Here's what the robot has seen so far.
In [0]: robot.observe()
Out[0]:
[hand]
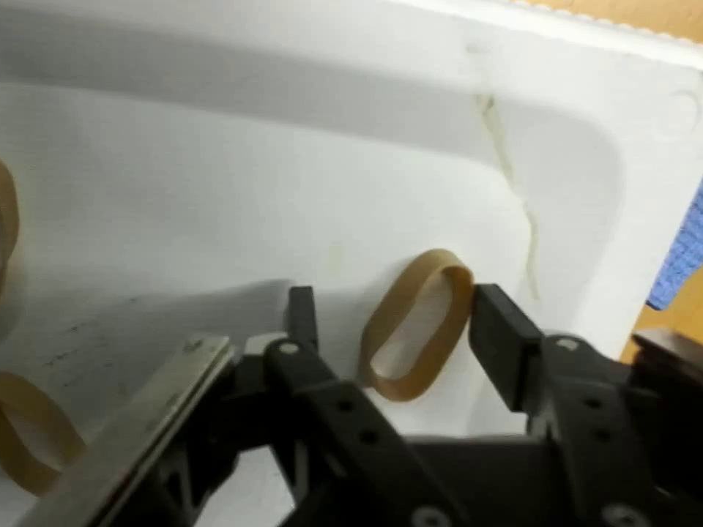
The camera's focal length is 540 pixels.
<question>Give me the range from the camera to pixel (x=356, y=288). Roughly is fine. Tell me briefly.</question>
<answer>Depth: 17 cm.</answer>
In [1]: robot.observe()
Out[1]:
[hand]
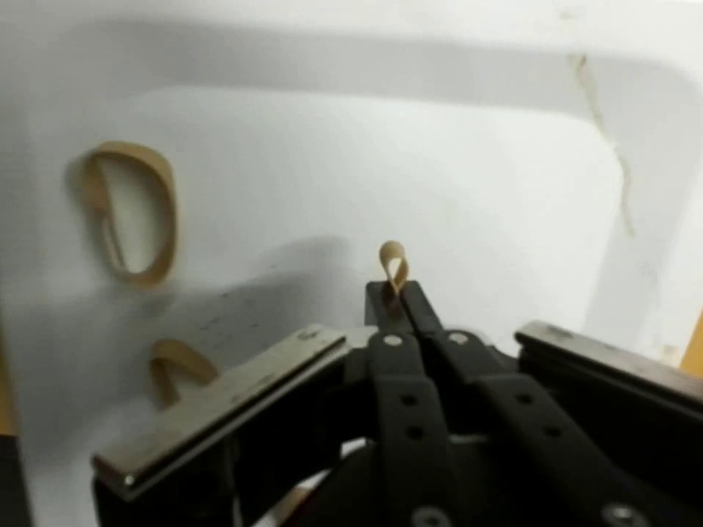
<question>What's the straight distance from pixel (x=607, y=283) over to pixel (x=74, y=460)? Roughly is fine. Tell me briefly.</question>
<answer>Roughly 23 cm in a straight line.</answer>
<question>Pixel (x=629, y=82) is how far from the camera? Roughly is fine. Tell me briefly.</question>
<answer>18 cm.</answer>
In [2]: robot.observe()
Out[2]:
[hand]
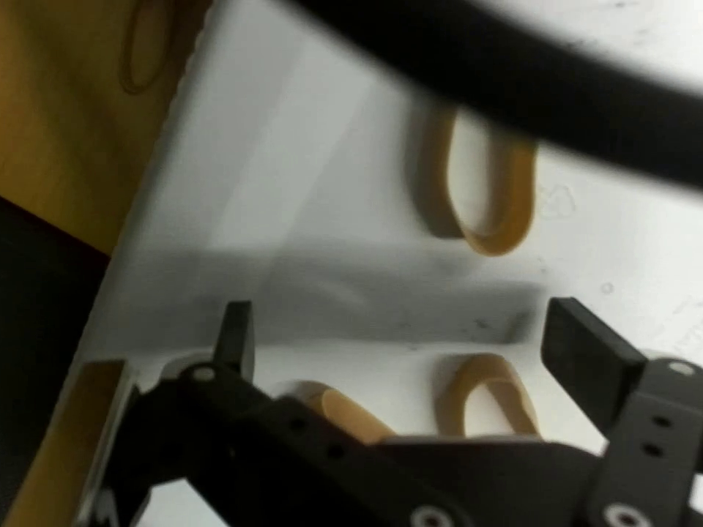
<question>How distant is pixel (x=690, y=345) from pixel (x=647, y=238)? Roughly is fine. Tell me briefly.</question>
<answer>Roughly 4 cm in a straight line.</answer>
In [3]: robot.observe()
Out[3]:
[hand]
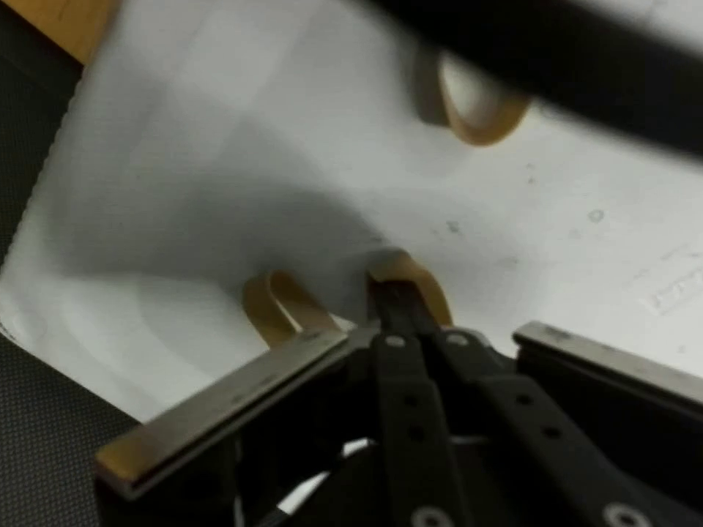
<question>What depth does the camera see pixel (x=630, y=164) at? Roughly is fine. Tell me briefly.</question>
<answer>About 14 cm.</answer>
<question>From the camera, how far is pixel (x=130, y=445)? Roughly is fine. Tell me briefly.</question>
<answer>Approximately 9 cm.</answer>
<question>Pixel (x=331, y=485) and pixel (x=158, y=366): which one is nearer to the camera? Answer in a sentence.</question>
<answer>I'd say pixel (x=331, y=485).</answer>
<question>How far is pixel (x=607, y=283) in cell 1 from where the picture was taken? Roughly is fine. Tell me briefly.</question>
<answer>Estimated at 21 cm.</answer>
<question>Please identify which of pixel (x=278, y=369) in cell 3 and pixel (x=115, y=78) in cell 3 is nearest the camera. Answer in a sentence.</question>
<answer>Pixel (x=278, y=369) in cell 3 sits closer.</answer>
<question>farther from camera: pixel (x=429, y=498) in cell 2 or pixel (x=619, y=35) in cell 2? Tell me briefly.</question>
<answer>Pixel (x=619, y=35) in cell 2.</answer>
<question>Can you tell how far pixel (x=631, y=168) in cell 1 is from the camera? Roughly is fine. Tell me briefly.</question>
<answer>Around 19 cm.</answer>
